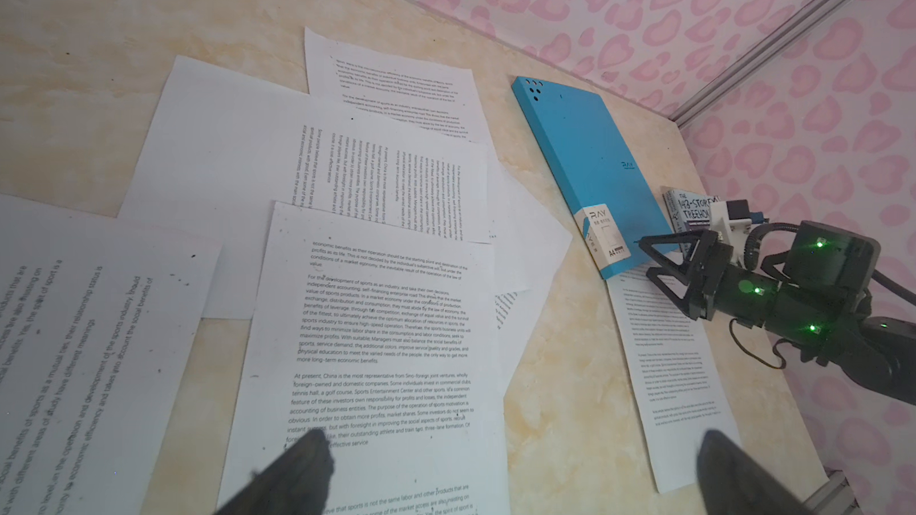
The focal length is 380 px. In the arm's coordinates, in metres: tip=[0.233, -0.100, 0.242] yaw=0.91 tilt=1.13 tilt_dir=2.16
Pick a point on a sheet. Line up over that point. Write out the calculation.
Sheet: pixel (93, 288)
Spot straight below the gripper: (313, 483)
Offset right in the image ≈ -0.151 m
Offset up in the image ≈ 0.094 m
Image right, in the arm's axes = (cos(yaw), sin(yaw)) = (cos(0.91), sin(0.91)) = (0.614, 0.790)
Image up, in the arm's axes = (-sin(yaw), cos(yaw)) = (-0.790, 0.614)
Move = offset right · image right + offset up · image up = -0.151 · (0.614, 0.790) + 0.094 · (-0.790, 0.614) = (-0.167, -0.062) m
Goal = tip + move = (0.233, -0.100) + (-0.167, -0.062) = (0.066, -0.162) m
Length of the move = √((-0.167)² + (-0.062)²) = 0.178 m
Already lined up (within 0.02 m)? 0.178 ≥ 0.02, so no
